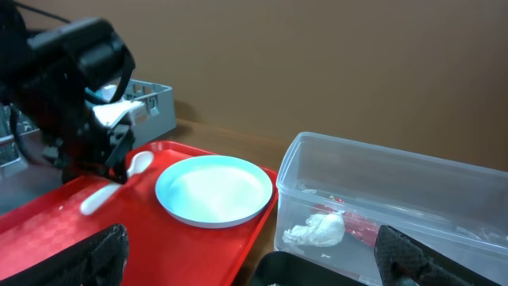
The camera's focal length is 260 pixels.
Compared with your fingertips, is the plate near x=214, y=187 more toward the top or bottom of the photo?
top

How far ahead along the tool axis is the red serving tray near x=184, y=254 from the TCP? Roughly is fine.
about 150 mm

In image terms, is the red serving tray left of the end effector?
yep

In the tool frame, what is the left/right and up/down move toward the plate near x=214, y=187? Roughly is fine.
63 mm left and 176 mm down

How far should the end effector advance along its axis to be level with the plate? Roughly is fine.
about 286 mm

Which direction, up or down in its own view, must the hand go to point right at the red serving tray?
down

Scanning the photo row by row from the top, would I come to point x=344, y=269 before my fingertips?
nope

